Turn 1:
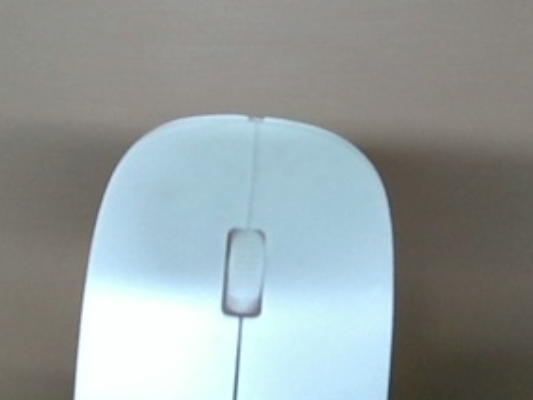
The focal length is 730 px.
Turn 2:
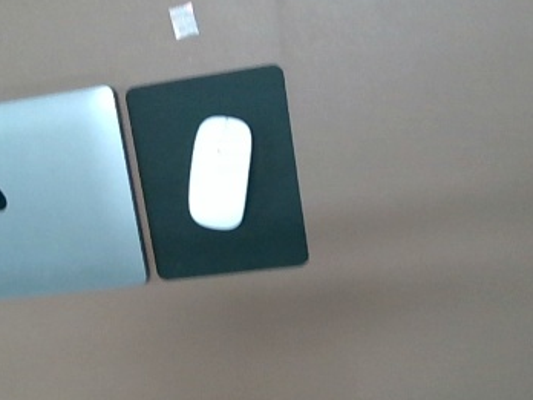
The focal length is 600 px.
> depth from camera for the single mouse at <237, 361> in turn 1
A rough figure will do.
About 13 centimeters from the camera.
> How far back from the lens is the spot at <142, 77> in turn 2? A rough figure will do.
Around 59 centimeters.
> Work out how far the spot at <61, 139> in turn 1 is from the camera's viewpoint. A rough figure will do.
The spot at <61, 139> in turn 1 sits about 20 centimeters away.
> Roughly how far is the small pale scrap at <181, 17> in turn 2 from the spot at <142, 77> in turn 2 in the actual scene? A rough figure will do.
They're about 7 centimeters apart.
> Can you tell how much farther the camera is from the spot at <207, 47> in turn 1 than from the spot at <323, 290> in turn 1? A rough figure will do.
by 5 centimeters
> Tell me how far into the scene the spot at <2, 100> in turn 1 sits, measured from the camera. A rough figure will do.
The camera is 20 centimeters from the spot at <2, 100> in turn 1.
